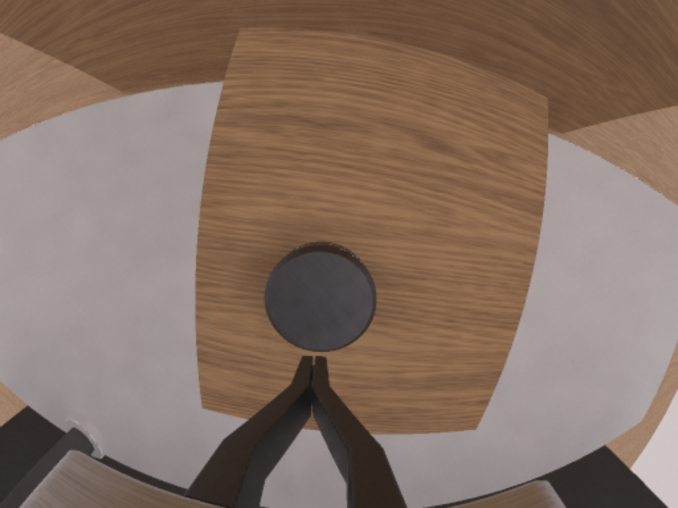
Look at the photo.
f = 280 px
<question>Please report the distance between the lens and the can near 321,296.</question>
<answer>Roughly 20.0 centimetres.</answer>
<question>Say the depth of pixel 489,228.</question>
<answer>It's about 23.2 centimetres away.</answer>
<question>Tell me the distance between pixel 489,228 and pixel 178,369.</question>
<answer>That's roughly 34.4 centimetres.</answer>
